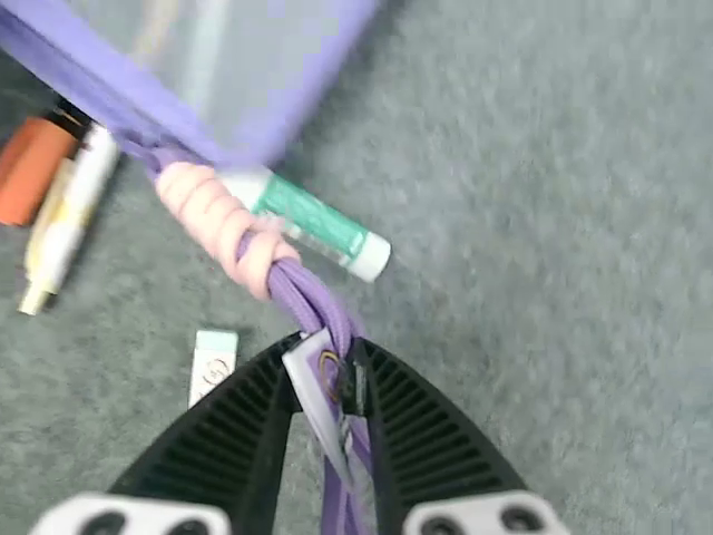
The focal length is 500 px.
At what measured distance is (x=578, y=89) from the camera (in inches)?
11.31

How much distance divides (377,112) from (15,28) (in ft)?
0.481

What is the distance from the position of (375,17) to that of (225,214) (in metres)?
0.158

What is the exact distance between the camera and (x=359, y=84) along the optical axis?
242mm

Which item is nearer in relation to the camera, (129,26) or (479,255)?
(129,26)

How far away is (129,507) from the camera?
73 mm

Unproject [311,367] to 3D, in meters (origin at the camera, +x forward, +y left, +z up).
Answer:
(0.116, 0.013, -0.023)

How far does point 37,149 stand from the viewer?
0.190 m

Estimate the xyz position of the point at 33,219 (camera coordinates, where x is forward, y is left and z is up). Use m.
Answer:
(0.195, 0.129, 0.019)

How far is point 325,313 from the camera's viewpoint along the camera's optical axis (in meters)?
0.130

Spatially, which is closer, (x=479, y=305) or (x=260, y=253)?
(x=260, y=253)

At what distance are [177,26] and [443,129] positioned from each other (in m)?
0.131

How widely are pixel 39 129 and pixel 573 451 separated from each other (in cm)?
29.4

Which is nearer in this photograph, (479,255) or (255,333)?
(255,333)

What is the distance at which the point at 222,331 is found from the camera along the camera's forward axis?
0.204 meters

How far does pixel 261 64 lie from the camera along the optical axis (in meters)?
0.223

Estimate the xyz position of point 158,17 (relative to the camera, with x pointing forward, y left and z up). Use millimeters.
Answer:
(208, 86, 104)

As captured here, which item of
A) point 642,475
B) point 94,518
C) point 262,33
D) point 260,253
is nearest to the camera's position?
point 94,518

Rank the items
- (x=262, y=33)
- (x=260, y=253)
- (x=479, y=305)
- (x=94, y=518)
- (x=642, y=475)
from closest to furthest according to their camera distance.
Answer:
(x=94, y=518) → (x=260, y=253) → (x=262, y=33) → (x=479, y=305) → (x=642, y=475)

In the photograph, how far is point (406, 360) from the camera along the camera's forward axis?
245mm

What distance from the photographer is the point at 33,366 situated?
0.195 m

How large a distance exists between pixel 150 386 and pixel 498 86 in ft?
0.737

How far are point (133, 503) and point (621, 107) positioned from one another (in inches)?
12.48
